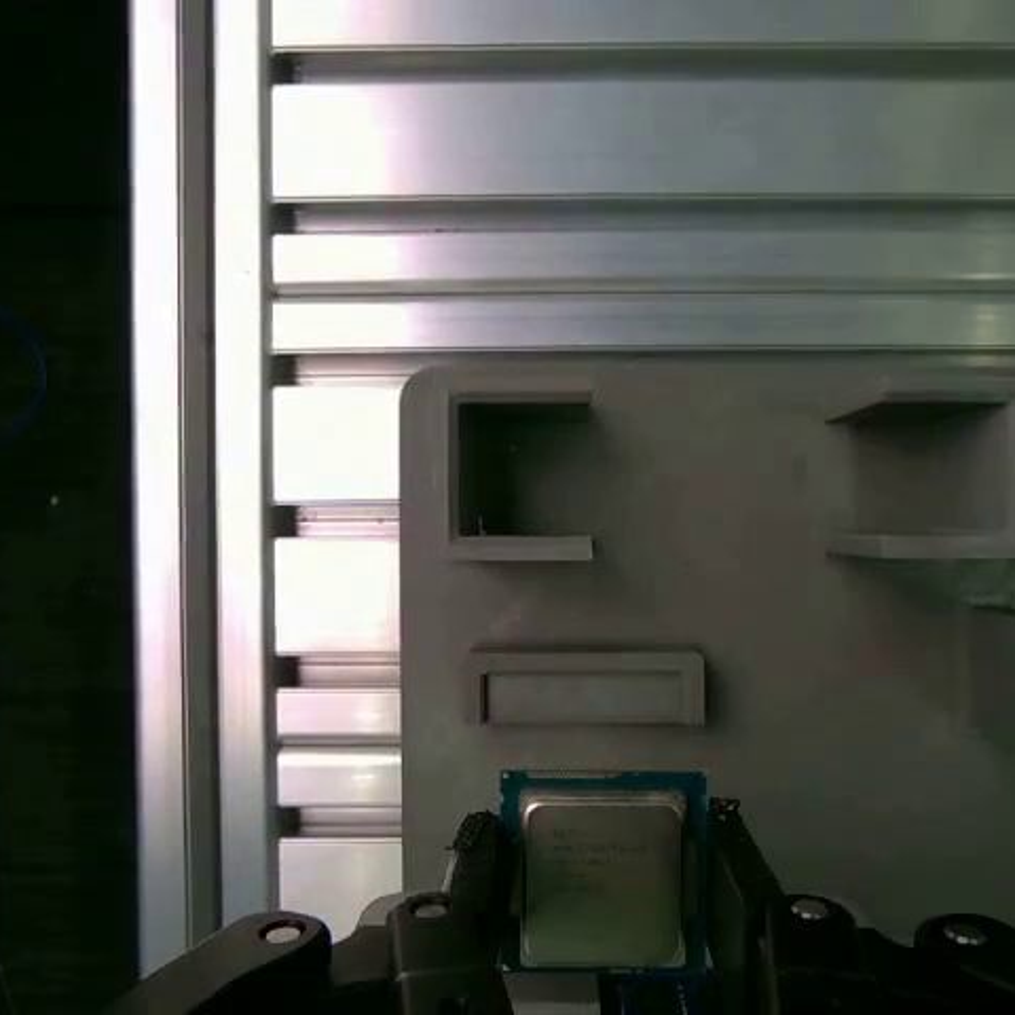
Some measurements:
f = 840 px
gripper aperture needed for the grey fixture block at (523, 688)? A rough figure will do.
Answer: 18 mm
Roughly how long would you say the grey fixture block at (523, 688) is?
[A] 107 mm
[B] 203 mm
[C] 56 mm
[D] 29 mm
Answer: C
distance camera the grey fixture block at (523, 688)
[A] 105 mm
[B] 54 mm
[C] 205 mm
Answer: C
